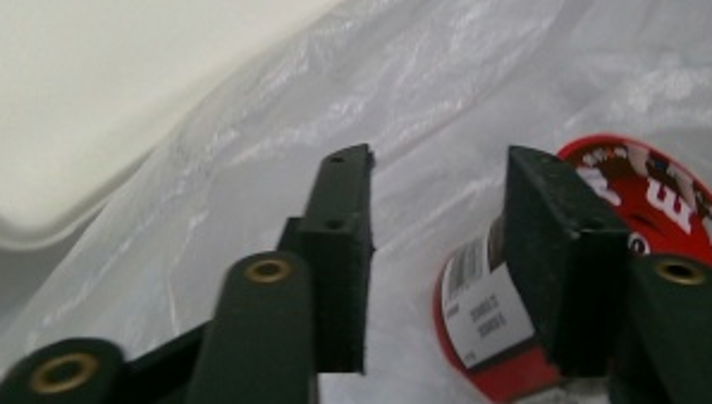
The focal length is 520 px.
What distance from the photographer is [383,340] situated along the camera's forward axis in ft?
0.566

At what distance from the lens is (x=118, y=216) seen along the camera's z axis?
0.164 metres

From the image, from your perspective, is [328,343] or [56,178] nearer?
[328,343]

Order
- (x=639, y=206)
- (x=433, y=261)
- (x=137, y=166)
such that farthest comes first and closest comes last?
(x=433, y=261)
(x=137, y=166)
(x=639, y=206)

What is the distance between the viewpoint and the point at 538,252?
0.283ft

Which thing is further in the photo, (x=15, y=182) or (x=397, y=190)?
(x=397, y=190)

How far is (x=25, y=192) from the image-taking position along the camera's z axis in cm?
17.0

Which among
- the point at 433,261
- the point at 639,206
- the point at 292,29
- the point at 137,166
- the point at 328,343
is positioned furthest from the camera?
the point at 292,29

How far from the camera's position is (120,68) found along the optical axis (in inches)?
7.94

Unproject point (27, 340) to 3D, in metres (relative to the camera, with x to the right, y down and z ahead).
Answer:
(-0.090, 0.038, 0.149)

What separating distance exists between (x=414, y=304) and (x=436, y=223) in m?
0.036

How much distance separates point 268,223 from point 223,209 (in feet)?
0.054

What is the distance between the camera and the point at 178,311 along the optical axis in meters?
0.166

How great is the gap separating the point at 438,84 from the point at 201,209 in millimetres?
119

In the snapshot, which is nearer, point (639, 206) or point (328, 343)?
point (328, 343)

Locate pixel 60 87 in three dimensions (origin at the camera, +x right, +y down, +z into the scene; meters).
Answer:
(-0.106, -0.042, 0.192)

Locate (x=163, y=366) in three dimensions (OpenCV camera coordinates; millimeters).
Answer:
(-25, 22, 71)

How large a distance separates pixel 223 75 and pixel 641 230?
163 millimetres

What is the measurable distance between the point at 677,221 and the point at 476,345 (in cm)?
6.6

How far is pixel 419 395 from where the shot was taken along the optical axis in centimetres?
16.5

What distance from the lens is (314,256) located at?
7.8 centimetres

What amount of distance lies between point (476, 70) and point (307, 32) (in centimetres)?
8.1

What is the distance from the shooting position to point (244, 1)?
234mm
